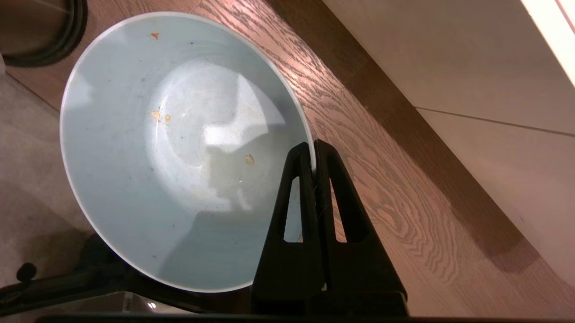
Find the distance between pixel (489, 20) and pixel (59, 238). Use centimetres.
about 82.8 centimetres
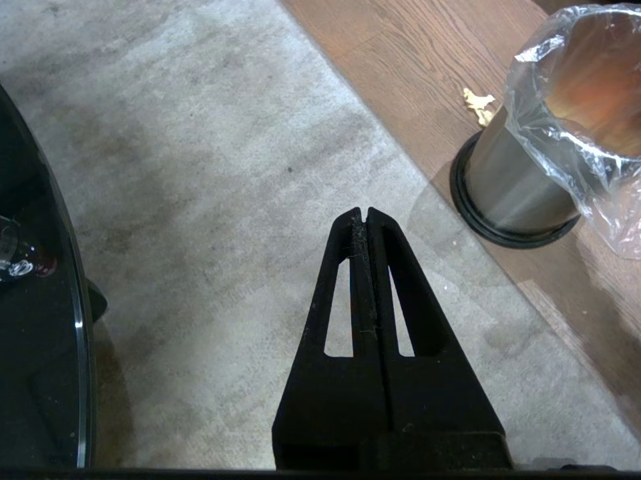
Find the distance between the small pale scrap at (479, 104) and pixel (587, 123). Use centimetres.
about 21.5 centimetres
